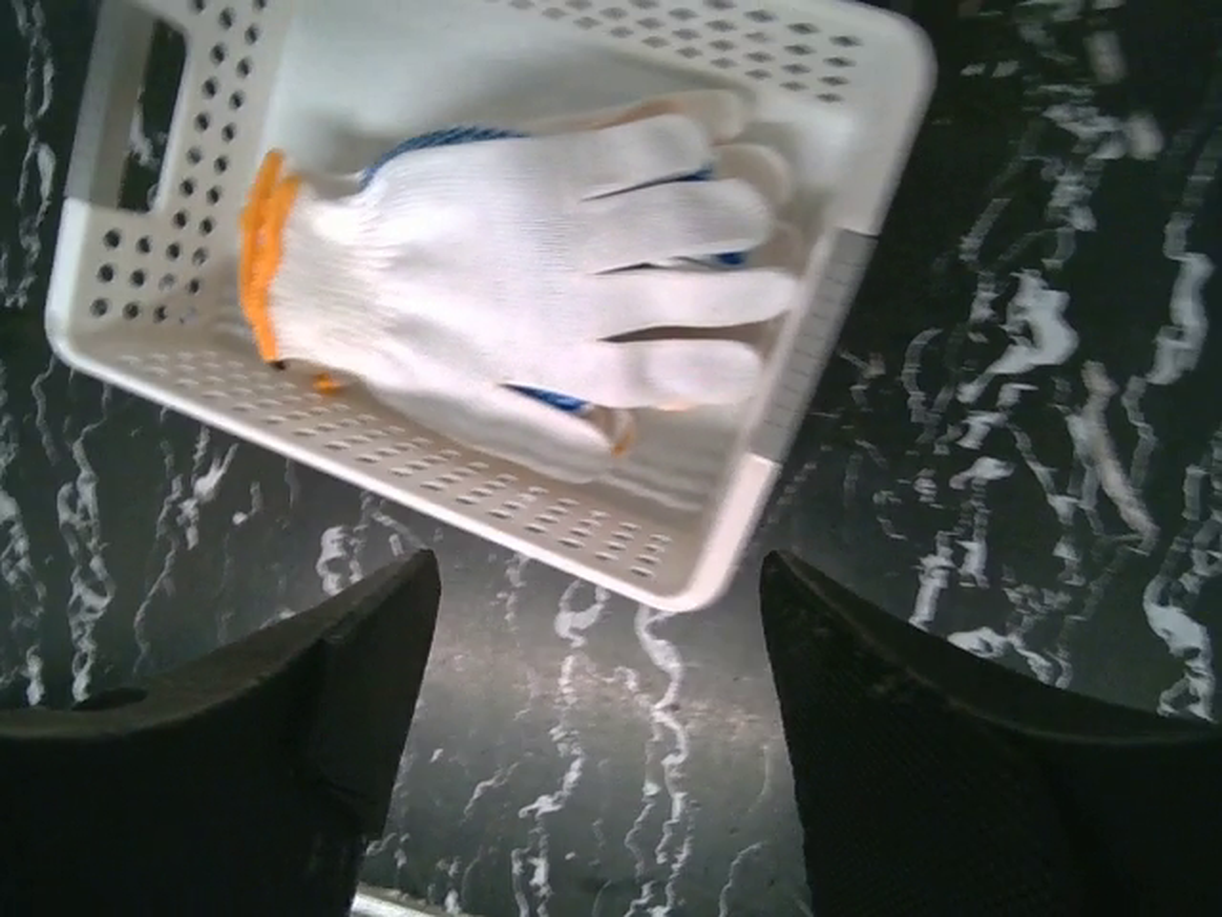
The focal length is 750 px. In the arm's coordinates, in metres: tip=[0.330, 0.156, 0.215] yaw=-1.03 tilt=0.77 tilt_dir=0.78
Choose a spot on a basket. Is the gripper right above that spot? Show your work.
Basket: at (329, 81)
Where the gripper would land: (701, 460)
Gap right in the image ≈ -0.180 m
Gap up in the image ≈ 0.177 m
Image right, in the arm's axes = (cos(yaw), sin(yaw)) = (cos(-1.03), sin(-1.03)) = (0.515, -0.857)
Image up, in the arm's axes = (-sin(yaw), cos(yaw)) = (0.857, 0.515)
Move = gap right * image right + gap up * image up = -0.180 * (0.515, -0.857) + 0.177 * (0.857, 0.515) = (0.059, 0.245) m
Target = tip + move = (0.330, 0.156) + (0.059, 0.245) = (0.389, 0.401) m
Length of the move = sqrt(0.059^2 + 0.245^2) = 0.252 m
Lined up (within 0.02 m)? 0.252 >= 0.02, so no
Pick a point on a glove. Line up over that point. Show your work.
Glove: at (468, 276)
Where the gripper would land: (701, 460)
Gap right in the image ≈ -0.088 m
Gap up in the image ≈ 0.077 m
Image right, in the arm's axes = (cos(yaw), sin(yaw)) = (cos(-1.03), sin(-1.03)) = (0.515, -0.857)
Image up, in the arm's axes = (-sin(yaw), cos(yaw)) = (0.857, 0.515)
Move = gap right * image right + gap up * image up = -0.088 * (0.515, -0.857) + 0.077 * (0.857, 0.515) = (0.021, 0.115) m
Target = tip + move = (0.330, 0.156) + (0.021, 0.115) = (0.351, 0.271) m
Length of the move = sqrt(0.021^2 + 0.115^2) = 0.117 m
Lined up already (within 0.02 m)? 0.117 >= 0.02, so no
